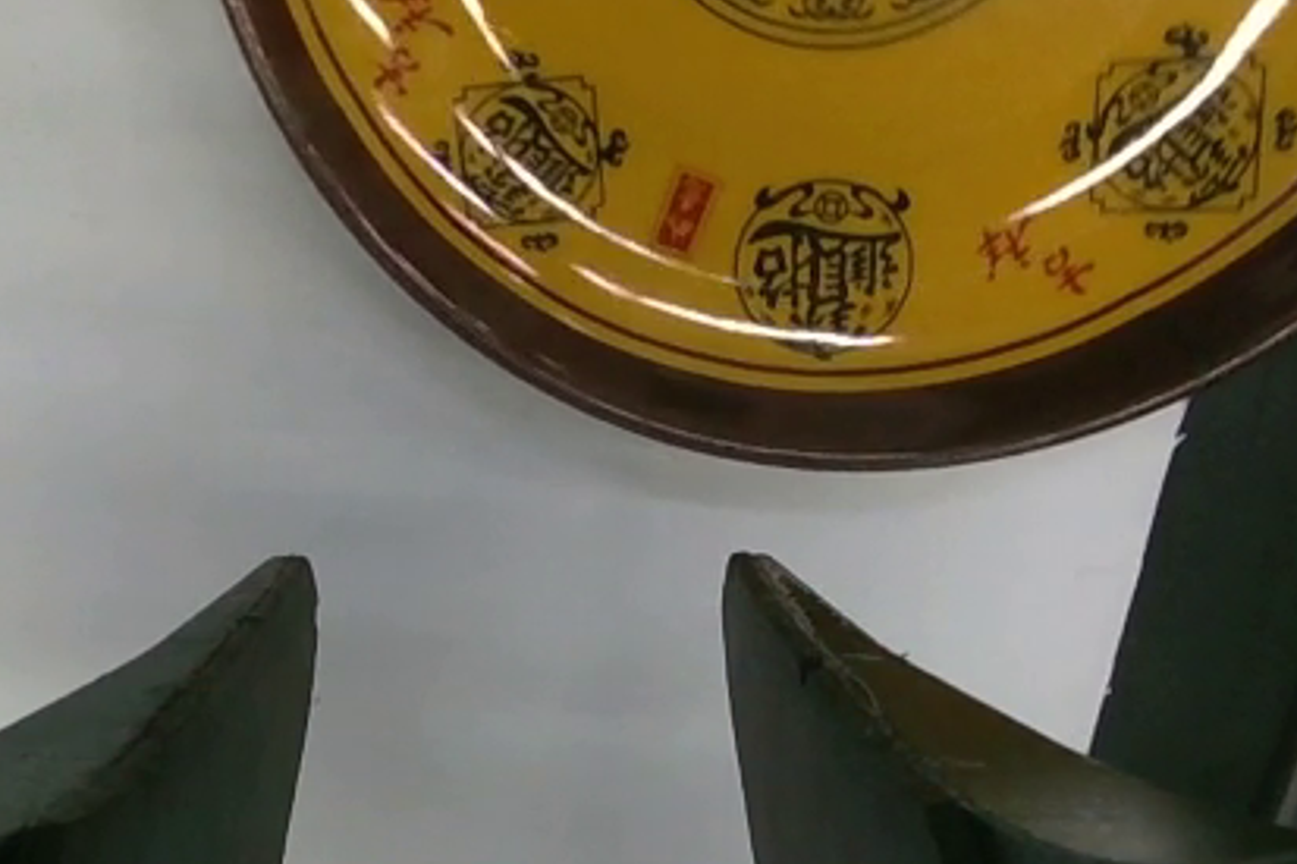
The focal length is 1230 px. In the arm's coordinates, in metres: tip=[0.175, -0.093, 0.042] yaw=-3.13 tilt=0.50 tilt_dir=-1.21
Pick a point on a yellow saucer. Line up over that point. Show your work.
Yellow saucer: at (840, 70)
Spot straight below the gripper: (566, 459)
Offset right in the picture ≈ 0.035 m
Offset up in the picture ≈ 0.058 m
Picture right, in the arm's axes = (cos(yaw), sin(yaw)) = (cos(-3.13), sin(-3.13)) = (-1.000, -0.012)
Picture up, in the arm's axes = (-sin(yaw), cos(yaw)) = (0.012, -1.000)
Move = offset right · picture right + offset up · picture up = 0.035 · (-1.000, -0.012) + 0.058 · (0.012, -1.000) = (-0.034, -0.058) m
Goal = tip + move = (0.175, -0.093) + (-0.034, -0.058) = (0.141, -0.151) m
Length of the move = √((-0.034)² + (-0.058)²) = 0.067 m
Already lined up (within 0.02 m)? 0.067 ≥ 0.02, so no
